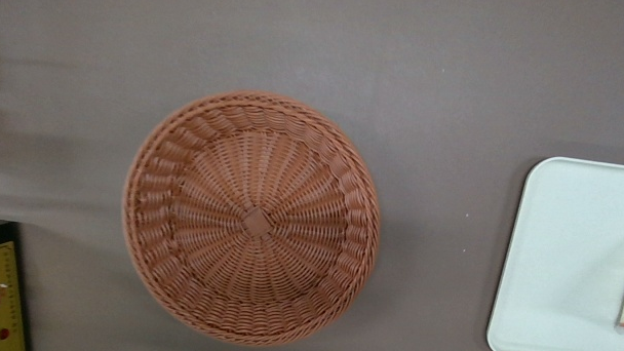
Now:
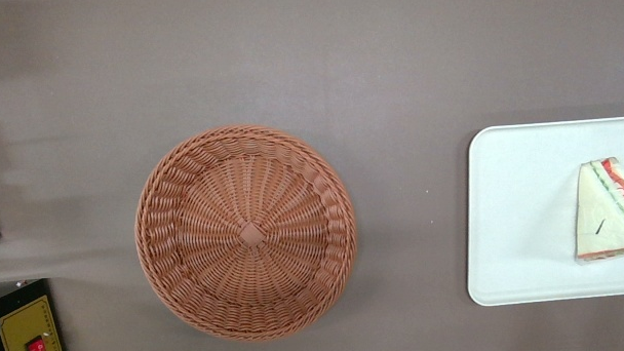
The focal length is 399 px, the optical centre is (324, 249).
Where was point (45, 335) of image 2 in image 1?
[2, 286]
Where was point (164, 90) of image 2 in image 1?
[190, 35]
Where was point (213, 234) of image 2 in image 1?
[214, 213]
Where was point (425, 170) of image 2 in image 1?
[470, 191]
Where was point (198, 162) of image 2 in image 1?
[212, 127]
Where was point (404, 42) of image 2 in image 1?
[482, 36]
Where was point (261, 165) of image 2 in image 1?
[284, 146]
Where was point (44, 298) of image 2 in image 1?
[10, 244]
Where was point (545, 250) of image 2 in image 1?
[584, 309]
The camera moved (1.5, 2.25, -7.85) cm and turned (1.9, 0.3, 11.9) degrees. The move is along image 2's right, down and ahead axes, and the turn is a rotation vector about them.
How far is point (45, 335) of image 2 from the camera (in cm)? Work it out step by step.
Match in image 1: (2, 286)
Lens distortion: small
Corrected for the turn = (2, 286) rotated by (-1.9, -0.3, -11.9) degrees = (13, 366)
Parallax in x = 13 - 45 = -32 px
Pixels from centre = 13 - 324 = -311 px
Depth = (focal length · move right - pixels from centre · move ahead) / parallax = (399 · 1.5 - (-311) · (-7.85)) / (-32) = (598.5 - 2441.35) / (-32) = -1842.85 / (-32) = 57.6 cm
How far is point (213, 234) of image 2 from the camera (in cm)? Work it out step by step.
Match in image 1: (214, 213)
Lens distortion: small
Corrected for the turn = (214, 213) rotated by (-1.9, -0.3, -11.9) degrees = (208, 250)
Parallax in y = 250 - 234 = 16 px
Pixels from centre = 250 - 249 = 1 px
Depth = (focal length · move down - pixels from centre · move ahead) / parallax = (399 · 2.25 - 1 · (-7.85)) / 16 = (897.75 - (-7.85)) / 16 = 905.6 / 16 = 56.6 cm
